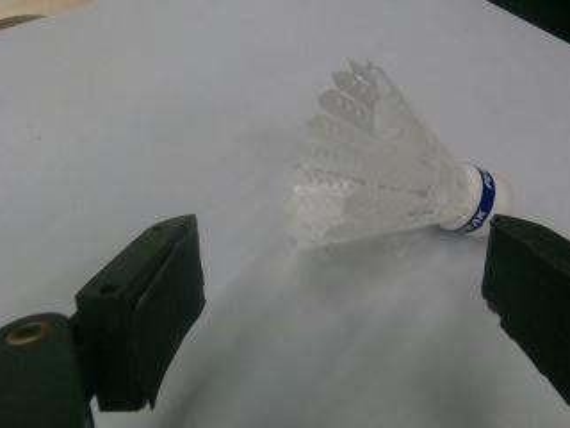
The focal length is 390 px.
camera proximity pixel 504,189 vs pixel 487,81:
Pixel 504,189
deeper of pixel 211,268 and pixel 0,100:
Pixel 0,100
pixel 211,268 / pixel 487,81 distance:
7.3 inches
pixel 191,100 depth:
7.2 inches
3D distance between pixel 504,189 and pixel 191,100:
5.5 inches
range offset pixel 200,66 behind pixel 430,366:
2.8 inches
